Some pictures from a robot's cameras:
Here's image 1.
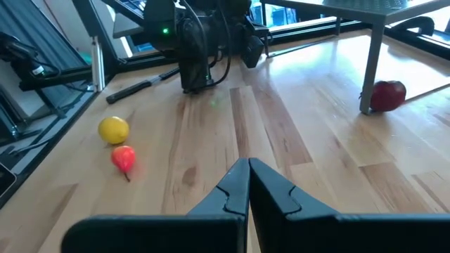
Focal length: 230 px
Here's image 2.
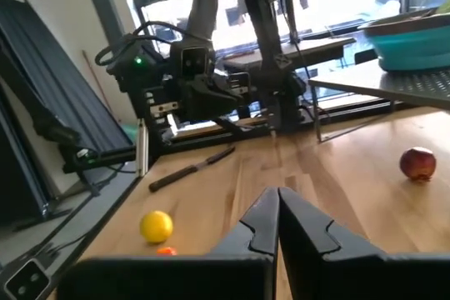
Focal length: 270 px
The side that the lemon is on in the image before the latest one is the left.
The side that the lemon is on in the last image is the left.
